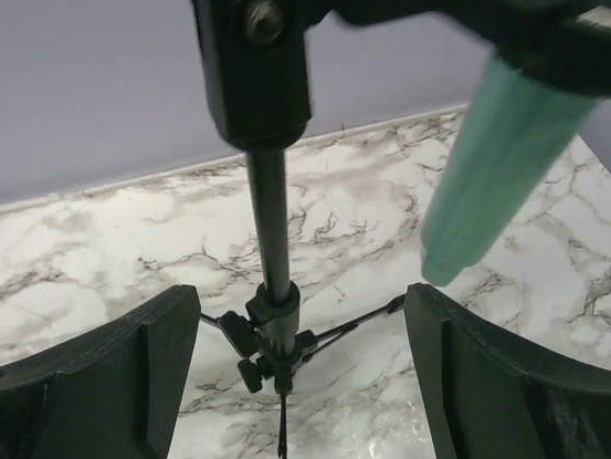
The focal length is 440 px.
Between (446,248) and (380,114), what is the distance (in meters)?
0.304

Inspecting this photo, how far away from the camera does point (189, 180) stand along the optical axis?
16.16 inches

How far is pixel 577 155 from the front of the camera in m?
0.441

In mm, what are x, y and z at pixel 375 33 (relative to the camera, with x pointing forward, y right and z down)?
(367, 59, -165)

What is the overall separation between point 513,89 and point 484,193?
0.145 feet

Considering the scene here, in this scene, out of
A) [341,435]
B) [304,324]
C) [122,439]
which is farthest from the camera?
[304,324]

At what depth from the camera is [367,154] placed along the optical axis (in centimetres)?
43.3

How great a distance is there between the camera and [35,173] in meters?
0.378

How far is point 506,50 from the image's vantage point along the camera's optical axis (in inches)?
3.04

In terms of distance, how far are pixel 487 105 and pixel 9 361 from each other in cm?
36.2

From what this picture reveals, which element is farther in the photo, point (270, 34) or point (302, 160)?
point (302, 160)

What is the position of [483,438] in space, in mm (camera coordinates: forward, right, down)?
(81, 34, 40)

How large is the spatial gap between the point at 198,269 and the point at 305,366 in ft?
0.394

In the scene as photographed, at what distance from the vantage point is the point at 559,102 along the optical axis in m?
0.106

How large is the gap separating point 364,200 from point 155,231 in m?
0.189

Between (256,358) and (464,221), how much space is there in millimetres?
166

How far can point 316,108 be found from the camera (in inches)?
16.57

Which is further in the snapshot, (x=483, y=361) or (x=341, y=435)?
(x=341, y=435)

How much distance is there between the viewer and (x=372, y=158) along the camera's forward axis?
0.431 metres

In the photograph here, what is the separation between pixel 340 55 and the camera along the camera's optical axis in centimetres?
37.6

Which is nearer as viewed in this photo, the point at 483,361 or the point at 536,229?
the point at 483,361

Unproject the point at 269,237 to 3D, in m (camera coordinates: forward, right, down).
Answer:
(0.137, -0.011, 0.002)

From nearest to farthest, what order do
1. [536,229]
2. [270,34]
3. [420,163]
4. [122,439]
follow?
[270,34], [122,439], [536,229], [420,163]
